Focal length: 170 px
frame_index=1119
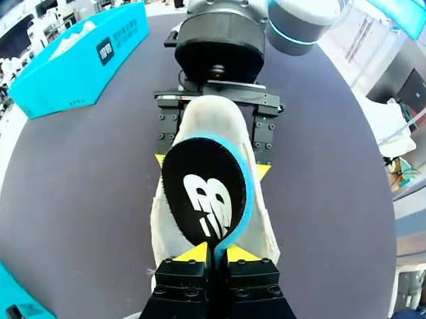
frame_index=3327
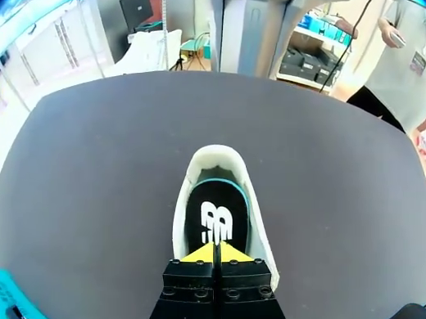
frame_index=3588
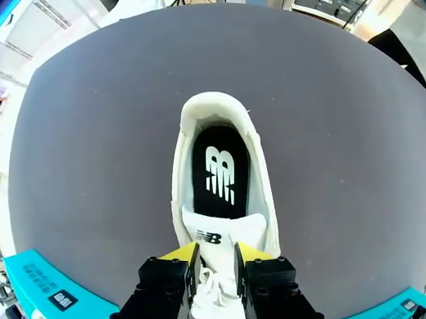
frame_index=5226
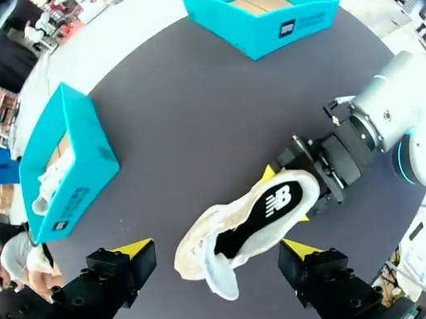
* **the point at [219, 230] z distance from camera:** 8.8 inches
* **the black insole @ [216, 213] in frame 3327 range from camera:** 6.0 inches
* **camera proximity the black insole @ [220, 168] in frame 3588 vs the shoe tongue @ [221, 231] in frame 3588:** The shoe tongue
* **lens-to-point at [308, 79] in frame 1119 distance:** 13.7 inches
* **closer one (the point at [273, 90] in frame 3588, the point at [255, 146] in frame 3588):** The point at [255, 146] in frame 3588
